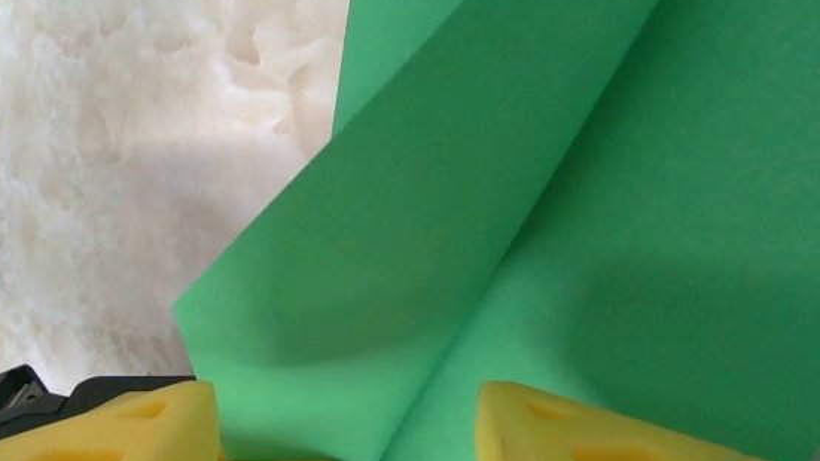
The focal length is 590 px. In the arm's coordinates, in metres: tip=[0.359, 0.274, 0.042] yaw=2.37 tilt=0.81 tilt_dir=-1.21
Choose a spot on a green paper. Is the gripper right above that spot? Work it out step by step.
Green paper: at (319, 326)
Going straight down, the gripper lands at: (372, 395)
Gap right in the image ≈ -0.003 m
Gap up in the image ≈ 0.013 m
Image right, in the arm's axes = (cos(yaw), sin(yaw)) = (cos(2.37), sin(2.37)) = (-0.717, 0.697)
Image up, in the arm's axes = (-sin(yaw), cos(yaw)) = (-0.697, -0.717)
Move = gap right · image right + gap up · image up = -0.003 · (-0.717, 0.697) + 0.013 · (-0.697, -0.717) = (-0.007, -0.011) m
Target = tip + move = (0.359, 0.274) + (-0.007, -0.011) = (0.352, 0.263) m
Length of the move = √((-0.007)² + (-0.011)²) = 0.013 m
Lined up (within 0.02 m)? 0.013 < 0.02, so yes
